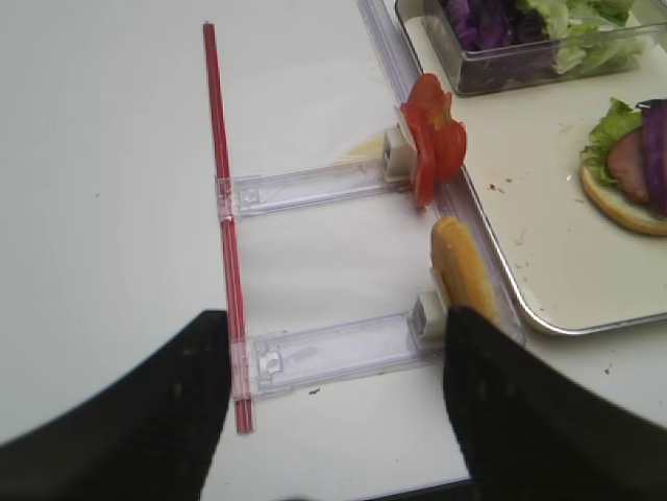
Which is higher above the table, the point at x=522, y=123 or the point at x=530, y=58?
the point at x=530, y=58
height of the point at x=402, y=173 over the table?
around 1.6 centimeters
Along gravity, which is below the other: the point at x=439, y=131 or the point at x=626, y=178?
the point at x=626, y=178
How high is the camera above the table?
around 32.7 centimeters
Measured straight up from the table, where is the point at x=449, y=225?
around 8.7 centimeters
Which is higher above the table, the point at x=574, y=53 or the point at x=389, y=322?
the point at x=574, y=53
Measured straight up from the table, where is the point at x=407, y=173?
around 1.7 centimeters
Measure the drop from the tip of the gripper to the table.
around 21.0 centimeters
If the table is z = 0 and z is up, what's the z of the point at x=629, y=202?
around 1.8 centimeters
